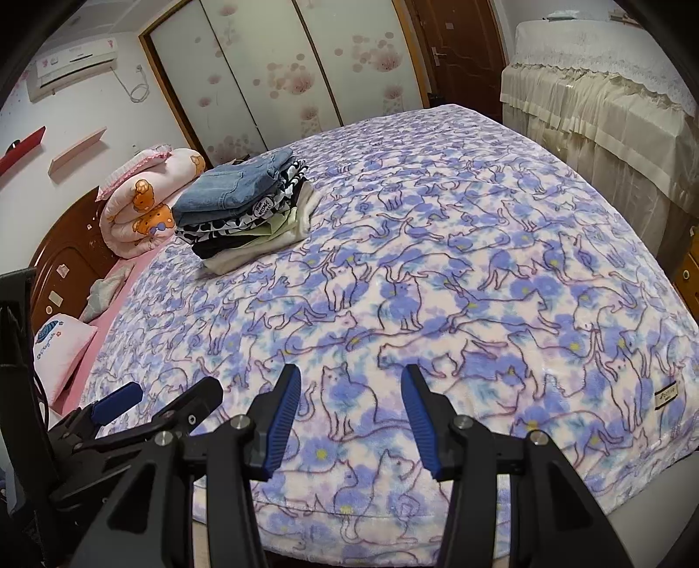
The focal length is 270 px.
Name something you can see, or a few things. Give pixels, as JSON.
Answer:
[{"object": "pillow", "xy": [61, 349]}]

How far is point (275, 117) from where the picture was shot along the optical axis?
5.963ft

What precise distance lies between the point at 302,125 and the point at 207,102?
3.111 ft

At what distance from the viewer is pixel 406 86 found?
62.11 inches

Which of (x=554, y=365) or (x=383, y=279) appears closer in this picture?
(x=554, y=365)

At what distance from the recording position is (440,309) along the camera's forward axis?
358 mm

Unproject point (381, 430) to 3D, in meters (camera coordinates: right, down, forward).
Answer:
(0.034, 0.142, 0.269)

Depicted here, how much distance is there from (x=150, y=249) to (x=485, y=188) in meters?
1.415

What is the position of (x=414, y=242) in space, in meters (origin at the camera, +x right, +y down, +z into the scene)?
(0.115, -0.105, 0.466)

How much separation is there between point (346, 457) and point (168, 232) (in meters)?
1.268

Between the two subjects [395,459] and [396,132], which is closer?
[395,459]

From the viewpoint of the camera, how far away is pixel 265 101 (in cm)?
169.6

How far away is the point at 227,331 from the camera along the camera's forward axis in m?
0.456

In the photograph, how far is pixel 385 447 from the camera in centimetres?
25.4

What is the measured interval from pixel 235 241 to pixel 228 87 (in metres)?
2.096

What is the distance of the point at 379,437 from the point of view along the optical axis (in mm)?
264

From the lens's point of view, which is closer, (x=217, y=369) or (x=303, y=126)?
(x=217, y=369)

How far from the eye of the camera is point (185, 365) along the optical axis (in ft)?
1.385
